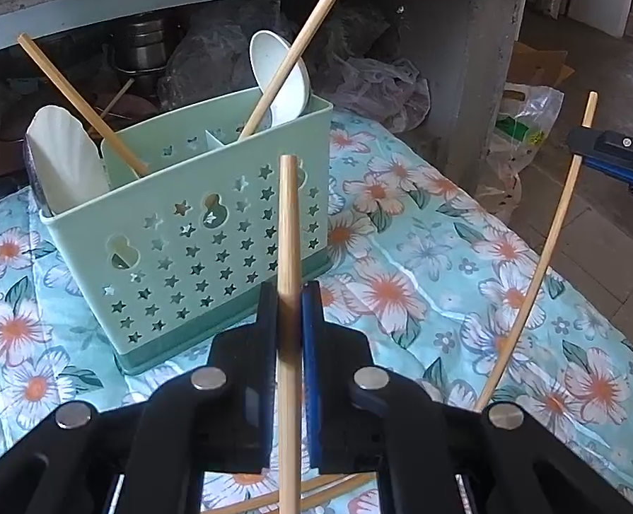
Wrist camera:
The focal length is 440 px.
Next: the point at (504, 256) or the point at (446, 49), which is closer to the camera?
the point at (504, 256)
Next, the distance between the point at (446, 49) and the point at (504, 256). (in m)
around 0.459 metres
How far does the point at (341, 225) sit from the point at (468, 167)? (in m)
around 0.567 metres
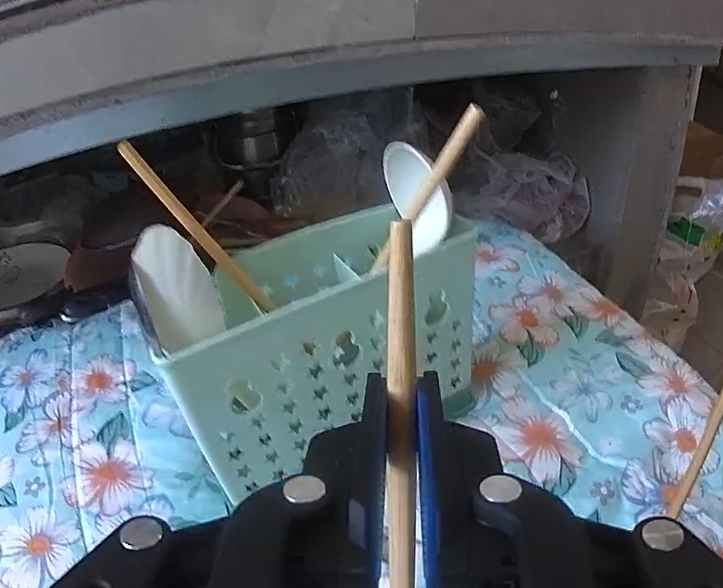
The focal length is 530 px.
Next: the point at (150, 490) or the point at (528, 287), which is closer to the camera?
the point at (150, 490)
Next, the distance between the point at (150, 490) and the point at (66, 183). (in m)
around 0.607 metres
How far does the point at (528, 287) sit from the point at (12, 535)? (in m)
around 0.482 metres
